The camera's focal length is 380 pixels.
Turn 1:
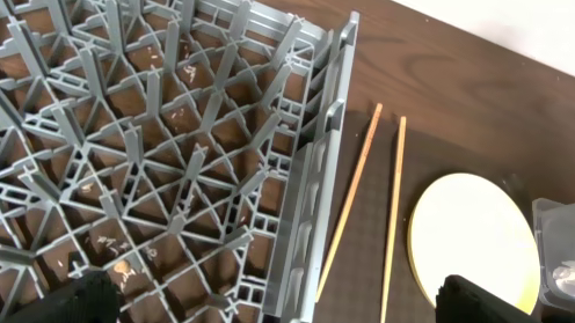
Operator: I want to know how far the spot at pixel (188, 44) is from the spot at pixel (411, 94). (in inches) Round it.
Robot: 12 inches.
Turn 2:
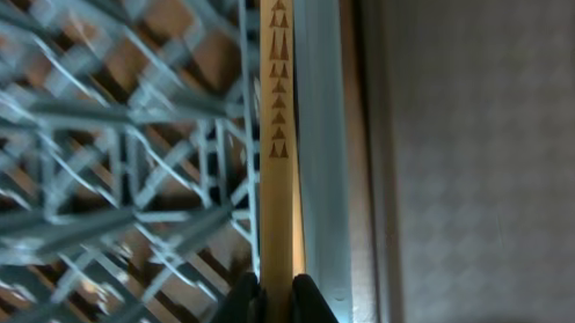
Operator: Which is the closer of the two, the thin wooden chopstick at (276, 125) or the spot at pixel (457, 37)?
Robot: The thin wooden chopstick at (276, 125).
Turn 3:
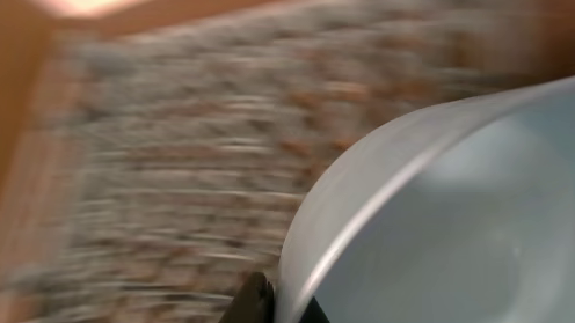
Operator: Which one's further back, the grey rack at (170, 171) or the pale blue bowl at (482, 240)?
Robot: The grey rack.
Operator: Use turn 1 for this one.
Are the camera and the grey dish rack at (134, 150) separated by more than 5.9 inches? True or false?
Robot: True.
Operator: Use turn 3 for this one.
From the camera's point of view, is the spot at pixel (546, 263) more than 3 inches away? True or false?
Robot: True.
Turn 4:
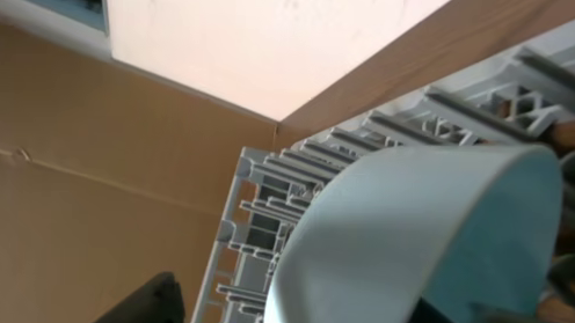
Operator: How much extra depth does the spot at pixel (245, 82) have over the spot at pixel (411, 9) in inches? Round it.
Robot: 10 inches.
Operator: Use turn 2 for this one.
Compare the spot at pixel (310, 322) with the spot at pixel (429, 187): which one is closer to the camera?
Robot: The spot at pixel (310, 322).
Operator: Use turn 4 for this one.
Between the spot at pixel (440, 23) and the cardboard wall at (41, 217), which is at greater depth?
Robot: The cardboard wall at (41, 217).
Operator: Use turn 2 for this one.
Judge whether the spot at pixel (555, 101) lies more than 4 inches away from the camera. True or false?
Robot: True.
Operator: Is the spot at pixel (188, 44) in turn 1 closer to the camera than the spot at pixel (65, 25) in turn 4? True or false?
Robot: True.
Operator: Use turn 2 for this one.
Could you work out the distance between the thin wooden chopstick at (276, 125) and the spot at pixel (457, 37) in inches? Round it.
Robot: 6 inches.
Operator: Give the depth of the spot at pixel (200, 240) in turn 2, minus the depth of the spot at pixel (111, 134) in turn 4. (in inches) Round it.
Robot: -18 inches.
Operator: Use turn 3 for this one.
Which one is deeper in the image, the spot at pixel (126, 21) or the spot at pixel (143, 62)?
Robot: The spot at pixel (126, 21).
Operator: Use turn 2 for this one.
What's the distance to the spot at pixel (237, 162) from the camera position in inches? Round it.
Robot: 8 inches.
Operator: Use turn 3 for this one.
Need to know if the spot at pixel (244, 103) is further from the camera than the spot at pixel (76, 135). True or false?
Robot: False.
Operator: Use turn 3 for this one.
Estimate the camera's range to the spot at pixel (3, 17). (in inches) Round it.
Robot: 23 inches.
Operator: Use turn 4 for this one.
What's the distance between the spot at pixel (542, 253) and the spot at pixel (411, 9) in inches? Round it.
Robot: 13 inches.
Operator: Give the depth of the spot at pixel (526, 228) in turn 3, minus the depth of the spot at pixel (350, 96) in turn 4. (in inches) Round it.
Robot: -15 inches.
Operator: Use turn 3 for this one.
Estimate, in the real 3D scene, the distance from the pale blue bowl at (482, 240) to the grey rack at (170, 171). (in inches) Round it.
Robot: 14 inches.
